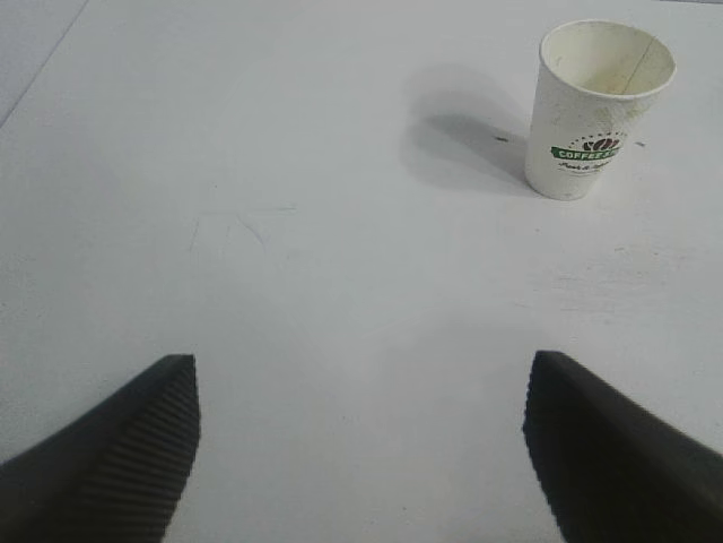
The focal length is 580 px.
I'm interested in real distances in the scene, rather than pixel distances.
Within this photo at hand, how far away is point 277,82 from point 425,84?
0.139m

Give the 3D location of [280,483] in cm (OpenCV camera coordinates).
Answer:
(-4.9, 12.8, 33.1)

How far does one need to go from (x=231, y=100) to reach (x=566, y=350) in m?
0.360

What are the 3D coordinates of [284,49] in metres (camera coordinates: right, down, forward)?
(-0.083, -0.204, 0.578)

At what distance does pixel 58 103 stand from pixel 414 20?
0.351 meters

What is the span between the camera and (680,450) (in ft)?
0.269

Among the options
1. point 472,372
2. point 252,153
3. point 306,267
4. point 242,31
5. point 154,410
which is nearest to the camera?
point 154,410

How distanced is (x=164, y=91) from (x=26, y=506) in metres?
0.528

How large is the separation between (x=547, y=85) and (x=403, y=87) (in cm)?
18.6

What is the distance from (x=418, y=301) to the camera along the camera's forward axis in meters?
0.404

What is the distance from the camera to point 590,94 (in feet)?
1.180

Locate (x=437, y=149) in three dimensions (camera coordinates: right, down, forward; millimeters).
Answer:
(59, -90, 495)

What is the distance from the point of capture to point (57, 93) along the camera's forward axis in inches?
21.28

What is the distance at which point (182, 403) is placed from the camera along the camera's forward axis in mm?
112

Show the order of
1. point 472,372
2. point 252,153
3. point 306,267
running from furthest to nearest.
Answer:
point 252,153 → point 306,267 → point 472,372

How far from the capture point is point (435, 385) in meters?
0.366

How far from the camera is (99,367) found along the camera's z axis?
0.375 m

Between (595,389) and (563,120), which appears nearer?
(595,389)

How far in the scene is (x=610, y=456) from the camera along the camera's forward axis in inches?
3.48

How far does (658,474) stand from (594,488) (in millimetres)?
21

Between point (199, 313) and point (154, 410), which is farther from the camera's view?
point (199, 313)

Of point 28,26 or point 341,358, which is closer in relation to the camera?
point 341,358

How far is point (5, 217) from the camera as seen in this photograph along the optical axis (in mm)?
453
